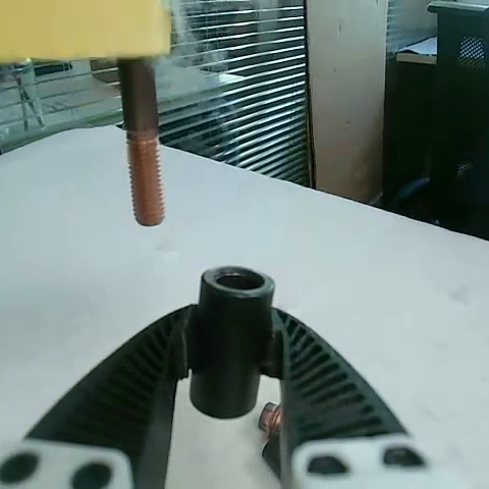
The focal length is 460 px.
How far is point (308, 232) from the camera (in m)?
0.469
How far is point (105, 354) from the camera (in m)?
0.322
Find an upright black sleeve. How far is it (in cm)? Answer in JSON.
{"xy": [231, 341], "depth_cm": 11.8}
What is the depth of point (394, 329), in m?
0.338
